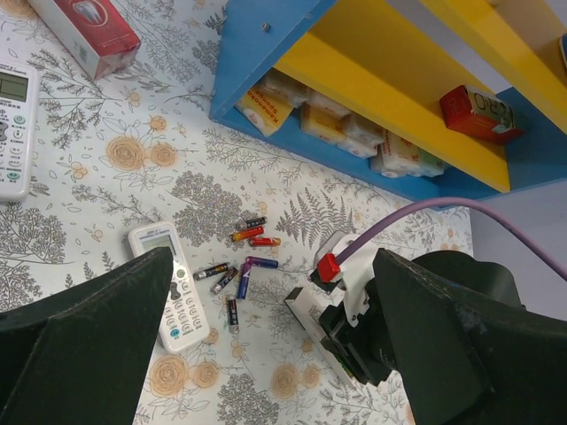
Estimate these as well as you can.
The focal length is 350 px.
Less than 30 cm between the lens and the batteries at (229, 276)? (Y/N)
N
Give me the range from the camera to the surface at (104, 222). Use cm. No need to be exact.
35
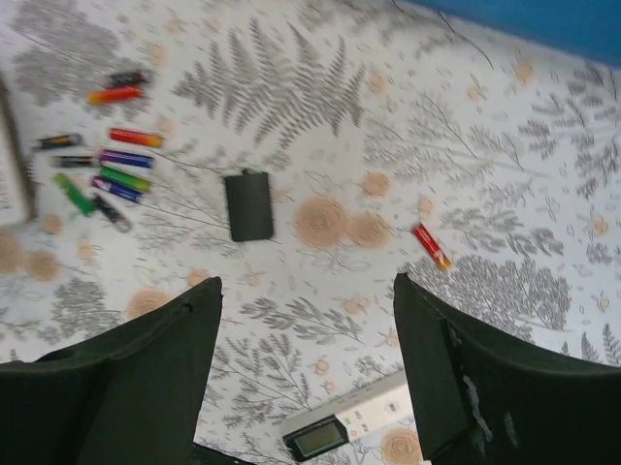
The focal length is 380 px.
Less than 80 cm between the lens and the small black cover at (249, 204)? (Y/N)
Y
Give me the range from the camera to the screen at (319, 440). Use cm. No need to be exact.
32
